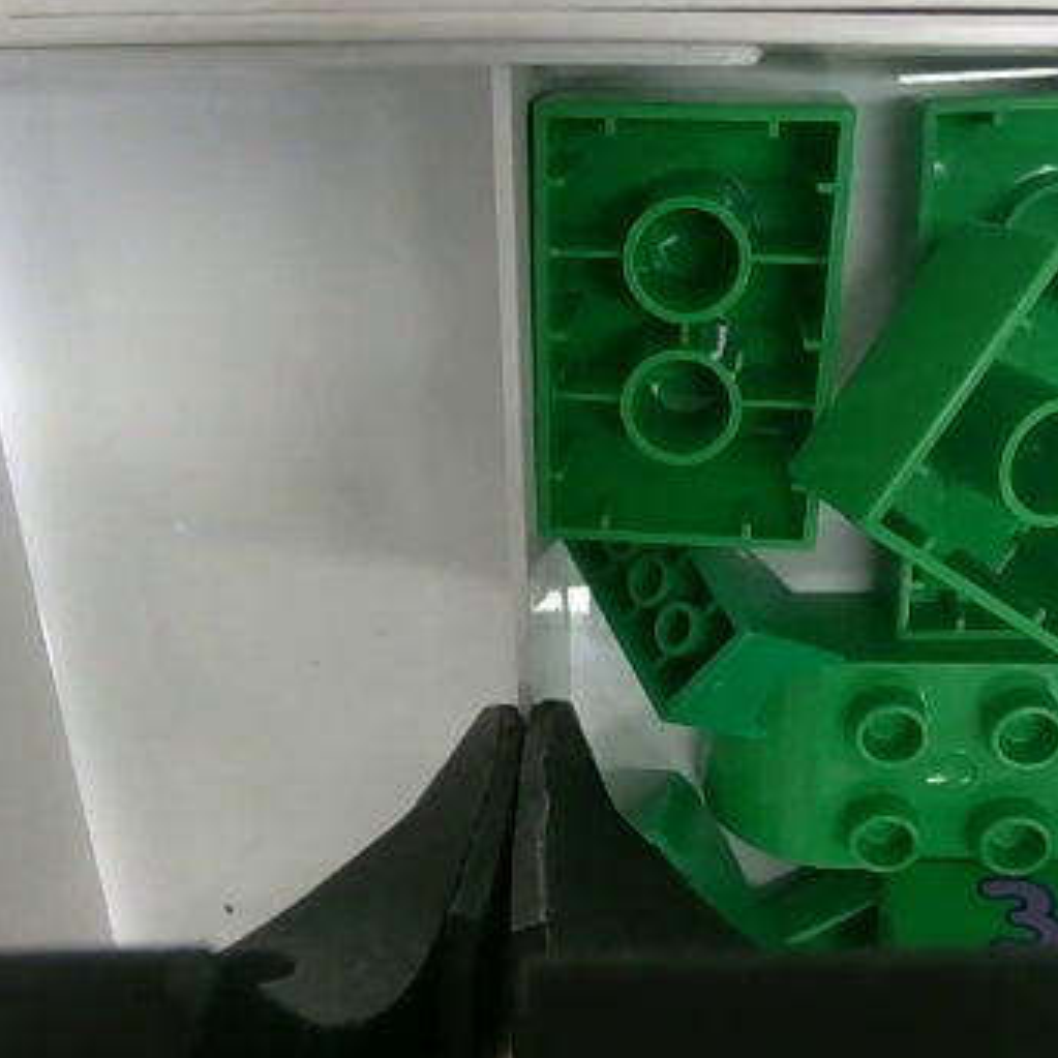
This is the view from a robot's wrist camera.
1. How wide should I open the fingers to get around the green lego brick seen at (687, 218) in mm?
31
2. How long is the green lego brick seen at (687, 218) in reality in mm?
46
